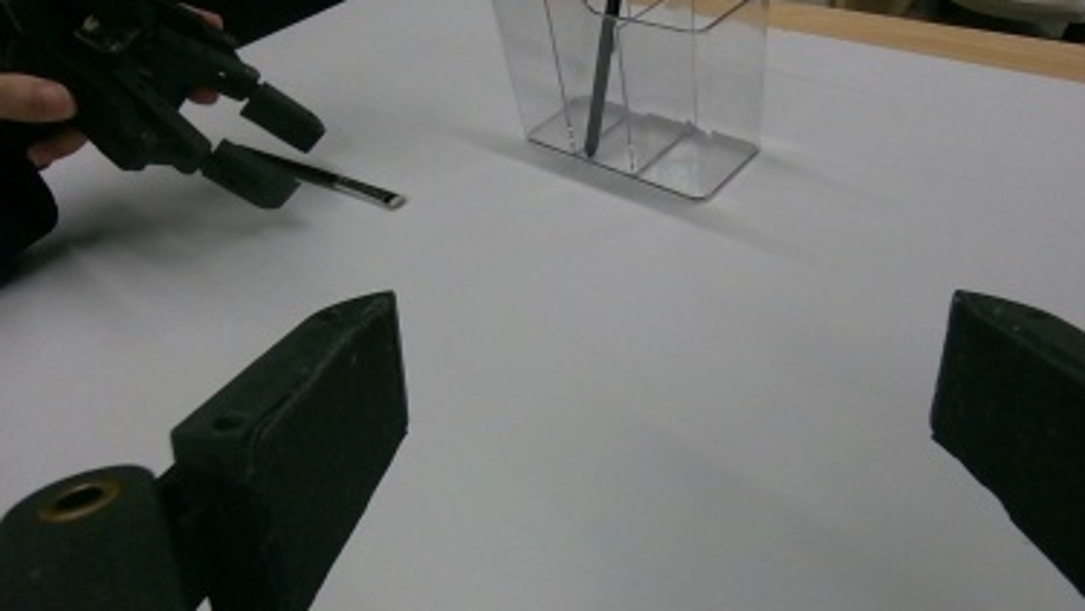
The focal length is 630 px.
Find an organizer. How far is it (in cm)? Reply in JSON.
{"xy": [684, 97], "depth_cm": 27.3}
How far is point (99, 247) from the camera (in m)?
0.34
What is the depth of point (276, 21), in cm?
133.0
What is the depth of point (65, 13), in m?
0.28
